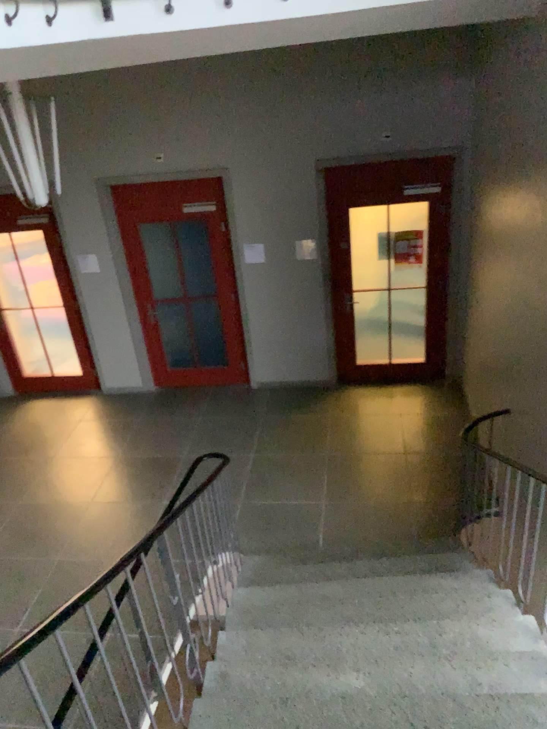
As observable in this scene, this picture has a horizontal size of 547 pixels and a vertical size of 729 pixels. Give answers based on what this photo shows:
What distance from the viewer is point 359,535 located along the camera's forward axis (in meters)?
4.68

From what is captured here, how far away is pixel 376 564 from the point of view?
416 cm

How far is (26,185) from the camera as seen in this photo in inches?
157

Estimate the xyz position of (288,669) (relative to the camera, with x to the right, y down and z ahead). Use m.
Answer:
(0.07, 1.41, 2.75)

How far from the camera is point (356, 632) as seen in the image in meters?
3.12

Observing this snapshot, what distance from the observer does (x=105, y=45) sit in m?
2.86

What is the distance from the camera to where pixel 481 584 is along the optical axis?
3736 millimetres

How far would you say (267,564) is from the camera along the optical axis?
14.0ft

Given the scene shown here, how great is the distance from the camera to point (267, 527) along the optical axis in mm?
4898

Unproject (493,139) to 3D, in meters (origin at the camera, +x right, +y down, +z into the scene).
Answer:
(1.51, -1.48, 4.16)

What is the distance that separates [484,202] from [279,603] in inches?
121

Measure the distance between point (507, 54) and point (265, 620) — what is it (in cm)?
371

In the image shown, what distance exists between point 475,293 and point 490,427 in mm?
1062

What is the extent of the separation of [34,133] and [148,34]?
132 cm

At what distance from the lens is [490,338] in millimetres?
4730

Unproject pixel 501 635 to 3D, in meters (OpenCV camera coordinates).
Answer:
(1.14, 1.39, 3.04)

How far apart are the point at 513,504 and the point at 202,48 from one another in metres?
3.62
